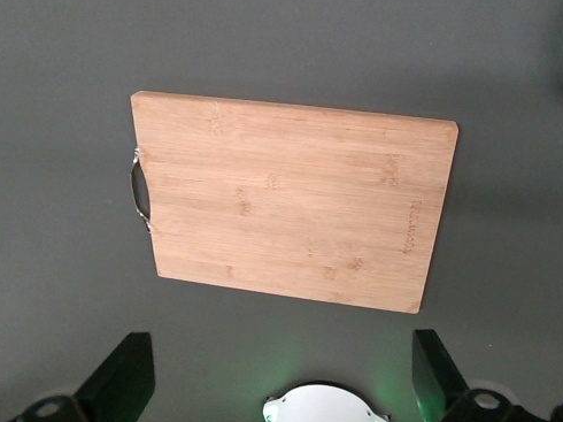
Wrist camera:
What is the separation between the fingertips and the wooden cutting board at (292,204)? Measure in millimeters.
327 millimeters
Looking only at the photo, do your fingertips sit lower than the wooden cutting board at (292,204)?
yes
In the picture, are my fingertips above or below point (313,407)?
above
